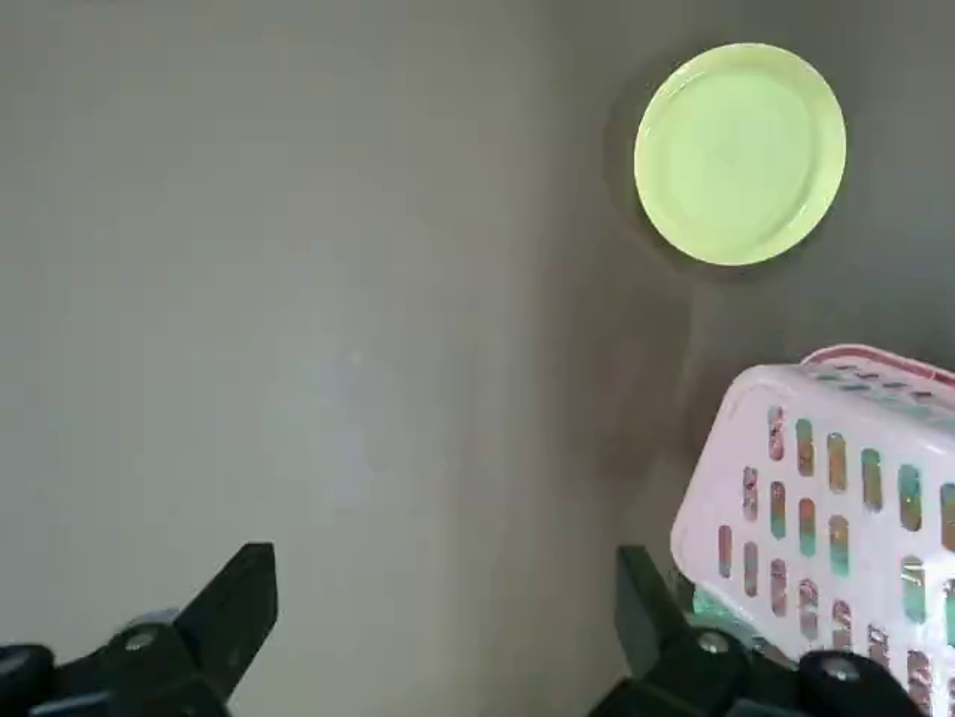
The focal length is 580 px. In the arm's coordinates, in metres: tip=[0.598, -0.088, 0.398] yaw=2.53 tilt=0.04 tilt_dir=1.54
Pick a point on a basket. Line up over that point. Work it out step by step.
Basket: at (813, 523)
Where the gripper would land: (469, 353)
Gap right in the picture ≈ 0.189 m
Gap up in the picture ≈ -0.058 m
Picture right, in the arm's axes = (cos(yaw), sin(yaw)) = (cos(2.53), sin(2.53)) = (-0.819, 0.574)
Picture up, in the arm's axes = (-sin(yaw), cos(yaw)) = (-0.574, -0.819)
Move = gap right × picture right + gap up × picture up = 0.189 × (-0.819, 0.574) + (-0.058) × (-0.574, -0.819) = (-0.121, 0.156) m
Target = tip + move = (0.598, -0.088) + (-0.121, 0.156) = (0.477, 0.068) m
Distance to move = √((-0.121)² + 0.156²) = 0.197 m
Already lined up (within 0.02 m)? 0.197 ≥ 0.02, so no
